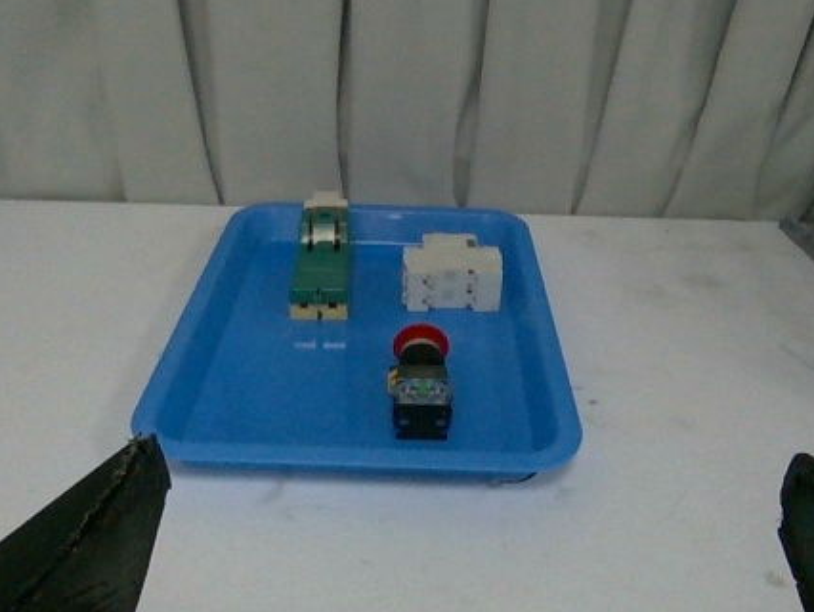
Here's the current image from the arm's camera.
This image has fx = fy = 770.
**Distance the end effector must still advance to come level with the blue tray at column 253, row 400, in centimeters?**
roughly 32.6 cm

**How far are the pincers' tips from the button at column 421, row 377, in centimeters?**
roughly 37.8 cm

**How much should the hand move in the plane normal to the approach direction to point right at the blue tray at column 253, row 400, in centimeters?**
10.2 cm to the left, then 25.1 cm down

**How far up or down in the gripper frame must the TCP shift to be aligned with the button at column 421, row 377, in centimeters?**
21.9 cm down

